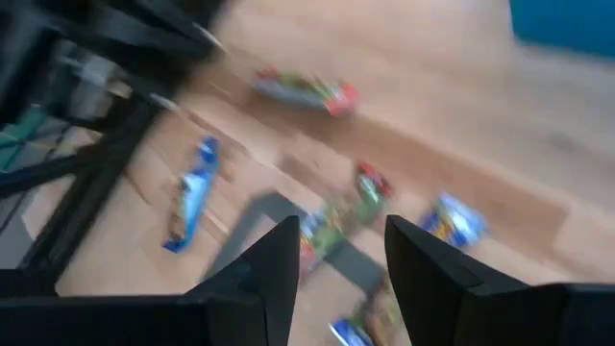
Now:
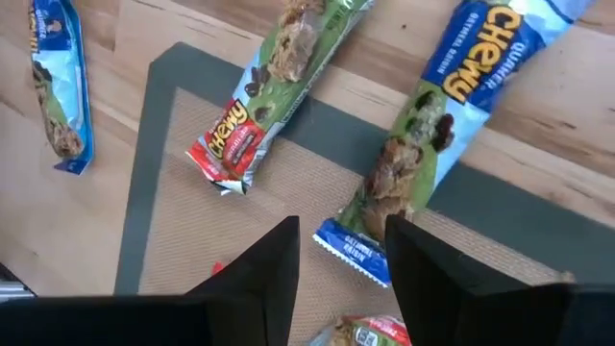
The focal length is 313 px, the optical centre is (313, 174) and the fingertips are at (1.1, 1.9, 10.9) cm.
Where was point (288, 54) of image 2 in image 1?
[340, 217]
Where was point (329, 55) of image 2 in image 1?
[362, 221]
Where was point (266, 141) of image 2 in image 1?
[314, 263]
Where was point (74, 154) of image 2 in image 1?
[181, 238]
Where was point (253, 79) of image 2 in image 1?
[317, 224]
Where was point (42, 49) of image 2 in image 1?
[190, 174]
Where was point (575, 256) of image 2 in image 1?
out of view
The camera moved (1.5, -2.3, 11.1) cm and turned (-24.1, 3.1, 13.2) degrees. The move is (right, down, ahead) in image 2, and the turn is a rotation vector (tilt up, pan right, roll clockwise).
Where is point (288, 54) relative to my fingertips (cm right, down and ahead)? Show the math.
Same point in image 1: (340, 217)
Lens distortion: small
Corrected for the turn = (340, 217) rotated by (24.1, -3.1, -13.2) degrees = (317, 78)
Shift in x = 317 - 288 = 29 px
Pixels from centre = 317 - 313 = 4 px
Depth = (focal length * move right - pixels from centre * move ahead) / shift = (313 * 1.5 - 4 * 11.1) / 29 = (469.5 - 44.4) / 29 = 425.1 / 29 = 14.7 cm
Right of the camera = (x - centre x) * depth / focal length = (288 - 313) * 14.7 / 313 = -1.2 cm
Down from the camera = (y - centre y) * depth / focal length = (54 - 174) * 14.7 / 313 = -5.6 cm
Offset = (right, down, depth) - fingertips = (-1.2, -5.6, 14.7) - (1.1, 1.9, 10.9) = (-2.3, -7.5, 3.8) cm
Would the fingertips close on that exact spot? no
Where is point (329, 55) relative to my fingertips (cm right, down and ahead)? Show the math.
Same point in image 1: (362, 221)
Lens distortion: small, but the point shifts too little to triangulate reliably
Estimated depth ~ 14.0 cm
Right of the camera = (x - centre x) * depth / focal length = (329 - 313) * 14.0 / 313 = 0.7 cm
Down from the camera = (y - centre y) * depth / focal length = (55 - 174) * 14.0 / 313 = -5.3 cm
Offset = (right, down, depth) - fingertips = (0.7, -5.3, 14.0) - (1.1, 1.9, 10.9) = (-0.4, -7.2, 3.1) cm
Would the fingertips close on that exact spot? no
